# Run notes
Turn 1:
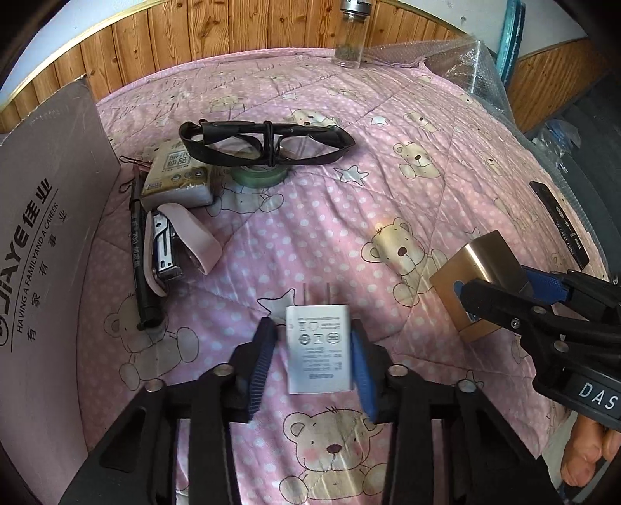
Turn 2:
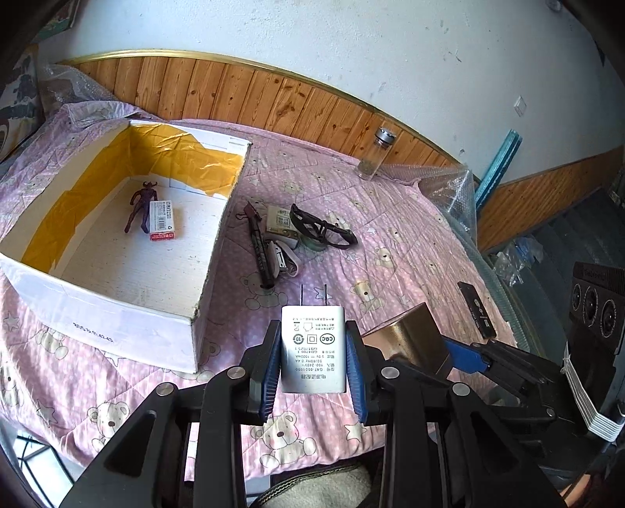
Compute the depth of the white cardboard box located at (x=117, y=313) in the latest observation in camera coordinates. Somewhere near 0.116m.
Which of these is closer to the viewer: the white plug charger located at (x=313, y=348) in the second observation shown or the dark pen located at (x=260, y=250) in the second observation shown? The white plug charger, I think.
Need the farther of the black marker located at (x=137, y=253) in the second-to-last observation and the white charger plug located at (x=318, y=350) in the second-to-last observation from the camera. The more distant is the black marker.
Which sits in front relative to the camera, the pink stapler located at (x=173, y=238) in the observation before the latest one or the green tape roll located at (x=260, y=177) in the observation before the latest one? That's the pink stapler.
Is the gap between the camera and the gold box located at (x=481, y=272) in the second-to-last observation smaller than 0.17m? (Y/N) Y.
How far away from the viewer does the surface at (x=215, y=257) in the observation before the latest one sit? About 0.131m.
